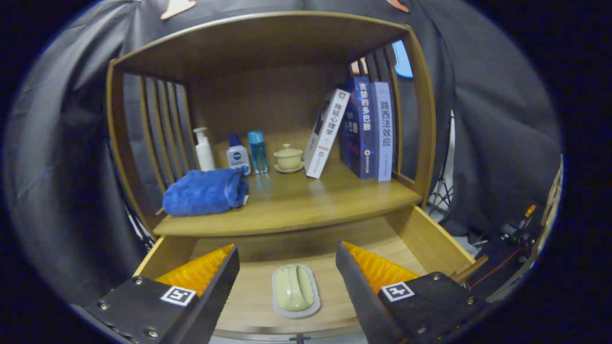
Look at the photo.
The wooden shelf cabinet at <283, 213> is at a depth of 32.6 cm.
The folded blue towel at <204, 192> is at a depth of 32.0 cm.
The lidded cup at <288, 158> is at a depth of 50.7 cm.
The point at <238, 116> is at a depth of 54.8 cm.
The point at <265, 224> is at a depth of 29.6 cm.
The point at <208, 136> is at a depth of 55.2 cm.
